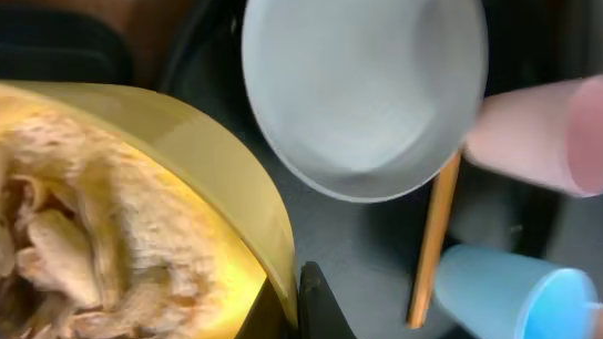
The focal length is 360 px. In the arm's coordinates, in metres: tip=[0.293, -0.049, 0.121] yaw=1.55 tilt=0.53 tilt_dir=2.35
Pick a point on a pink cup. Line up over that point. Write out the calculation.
Pink cup: pixel (553, 133)
Where the gripper would land: (214, 192)
Offset right in the image: about 0.191 m
Offset up in the image: about 0.038 m
Image right, in the arm's axes = (cos(yaw), sin(yaw)) = (cos(1.55), sin(1.55)) = (0.021, 1.000)
Image up, in the arm's axes = (-sin(yaw), cos(yaw)) = (-1.000, 0.021)
Move = offset right * image right + offset up * image up = 0.191 * (0.021, 1.000) + 0.038 * (-1.000, 0.021) = (-0.034, 0.192) m
Goal = tip + move = (0.293, -0.049) + (-0.034, 0.192) = (0.259, 0.143) m
Length of the move = sqrt((-0.034)^2 + 0.192^2) = 0.195 m
Lined up to begin with (within 0.02 m)? 0.195 >= 0.02, so no
